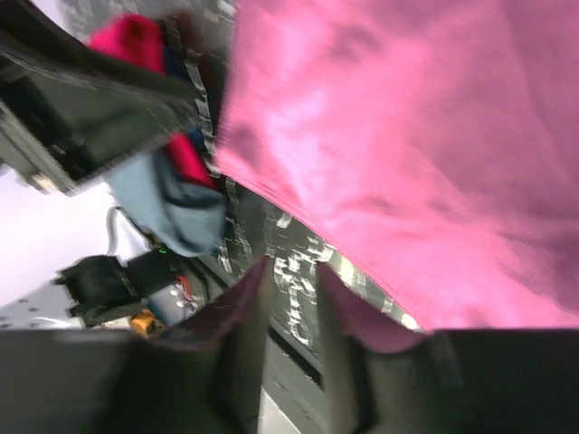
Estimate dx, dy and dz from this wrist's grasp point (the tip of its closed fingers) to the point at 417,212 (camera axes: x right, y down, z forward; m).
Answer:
(0.063, -0.024, 0.026)

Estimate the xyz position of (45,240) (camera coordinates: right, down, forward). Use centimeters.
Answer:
(-48.7, 3.9, 68.9)

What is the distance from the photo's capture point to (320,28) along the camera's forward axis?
178mm

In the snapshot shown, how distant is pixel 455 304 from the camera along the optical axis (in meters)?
0.179

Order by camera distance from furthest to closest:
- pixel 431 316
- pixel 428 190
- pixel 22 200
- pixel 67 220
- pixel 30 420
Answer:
pixel 67 220 → pixel 22 200 → pixel 431 316 → pixel 428 190 → pixel 30 420

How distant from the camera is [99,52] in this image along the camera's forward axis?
22.4cm

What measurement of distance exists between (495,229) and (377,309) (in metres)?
0.088

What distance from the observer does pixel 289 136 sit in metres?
0.230

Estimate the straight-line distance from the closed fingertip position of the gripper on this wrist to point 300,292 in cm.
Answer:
15.6

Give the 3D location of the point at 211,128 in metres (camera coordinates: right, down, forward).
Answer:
(-0.071, -0.080, 0.307)

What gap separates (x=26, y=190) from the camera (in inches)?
24.56

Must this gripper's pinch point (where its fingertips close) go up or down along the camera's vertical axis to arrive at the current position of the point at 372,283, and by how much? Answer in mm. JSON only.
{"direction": "down", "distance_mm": 21}

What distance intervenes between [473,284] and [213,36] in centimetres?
23.2

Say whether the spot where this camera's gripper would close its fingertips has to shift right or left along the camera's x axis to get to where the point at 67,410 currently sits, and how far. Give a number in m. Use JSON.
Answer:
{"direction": "left", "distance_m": 0.017}

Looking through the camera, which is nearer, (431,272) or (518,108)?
(518,108)

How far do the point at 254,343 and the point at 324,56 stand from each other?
5.85 inches

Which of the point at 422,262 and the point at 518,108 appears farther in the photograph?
the point at 422,262

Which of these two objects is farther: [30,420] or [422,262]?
[422,262]

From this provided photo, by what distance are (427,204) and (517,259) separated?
0.144 ft

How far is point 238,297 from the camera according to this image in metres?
0.099

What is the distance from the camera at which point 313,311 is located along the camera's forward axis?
29.5 cm

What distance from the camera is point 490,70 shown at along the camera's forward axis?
12.8 centimetres

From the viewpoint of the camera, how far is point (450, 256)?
0.171 m

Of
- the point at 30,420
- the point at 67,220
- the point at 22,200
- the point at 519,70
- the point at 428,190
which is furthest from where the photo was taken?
the point at 67,220

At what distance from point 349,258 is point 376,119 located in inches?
3.62

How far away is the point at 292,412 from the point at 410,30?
0.407m

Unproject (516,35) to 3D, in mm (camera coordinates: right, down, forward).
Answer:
(75, -63, 118)
